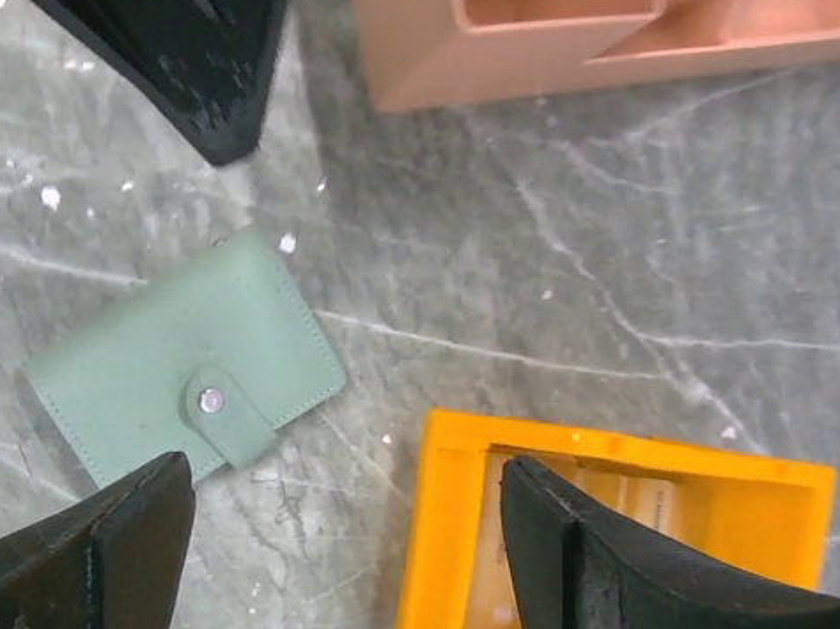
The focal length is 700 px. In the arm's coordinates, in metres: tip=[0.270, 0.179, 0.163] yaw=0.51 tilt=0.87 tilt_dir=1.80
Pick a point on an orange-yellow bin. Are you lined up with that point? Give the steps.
Orange-yellow bin: pixel (755, 511)
Going straight down, the gripper lands at: (257, 407)
Error right in the picture ≈ 0.232 m
Error up in the picture ≈ -0.053 m
Picture right, in the arm's axes = (cos(yaw), sin(yaw)) = (cos(0.51), sin(0.51)) = (0.873, 0.488)
Picture up, in the arm's axes = (-sin(yaw), cos(yaw)) = (-0.488, 0.873)
Move = error right * picture right + error up * picture up = 0.232 * (0.873, 0.488) + (-0.053) * (-0.488, 0.873) = (0.228, 0.067) m
Goal = tip + move = (0.270, 0.179) + (0.228, 0.067) = (0.498, 0.246) m
Distance to move = sqrt(0.228^2 + 0.067^2) = 0.238 m
Lined up (within 0.02 m)? 0.238 >= 0.02, so no
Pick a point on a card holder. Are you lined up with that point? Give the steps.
Card holder: pixel (208, 360)
Going straight down, the gripper lands at: (257, 407)
Error right in the picture ≈ -0.019 m
Error up in the picture ≈ 0.019 m
Picture right, in the arm's axes = (cos(yaw), sin(yaw)) = (cos(0.51), sin(0.51)) = (0.873, 0.488)
Picture up, in the arm's axes = (-sin(yaw), cos(yaw)) = (-0.488, 0.873)
Move = error right * picture right + error up * picture up = -0.019 * (0.873, 0.488) + 0.019 * (-0.488, 0.873) = (-0.026, 0.007) m
Goal = tip + move = (0.270, 0.179) + (-0.026, 0.007) = (0.244, 0.186) m
Distance to move = sqrt((-0.026)^2 + 0.007^2) = 0.027 m
Lined up (within 0.02 m)? 0.027 >= 0.02, so no
